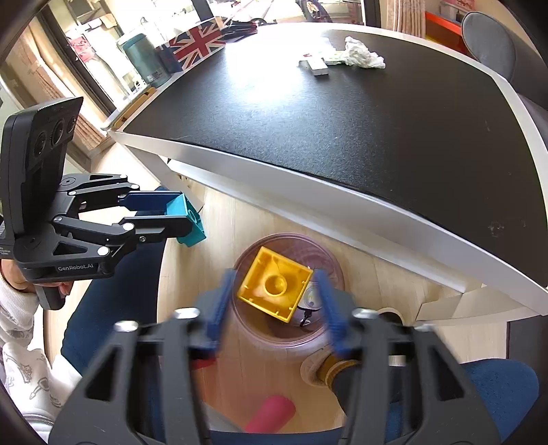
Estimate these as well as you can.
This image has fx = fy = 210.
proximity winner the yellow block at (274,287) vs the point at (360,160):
yellow block at (274,287)
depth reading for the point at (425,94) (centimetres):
16
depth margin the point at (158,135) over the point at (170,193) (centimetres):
7
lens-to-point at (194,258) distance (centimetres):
67
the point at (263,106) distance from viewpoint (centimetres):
20
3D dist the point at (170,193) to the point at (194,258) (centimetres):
55
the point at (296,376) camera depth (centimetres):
44
